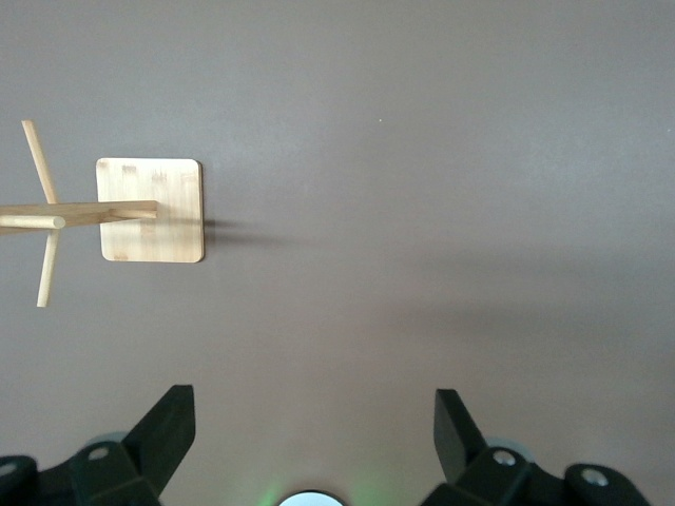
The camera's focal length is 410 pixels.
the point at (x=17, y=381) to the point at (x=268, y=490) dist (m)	0.47
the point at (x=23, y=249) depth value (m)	0.65
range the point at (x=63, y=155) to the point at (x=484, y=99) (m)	0.65
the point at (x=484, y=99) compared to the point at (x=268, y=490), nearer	point at (x=484, y=99)
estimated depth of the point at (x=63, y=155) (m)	0.63
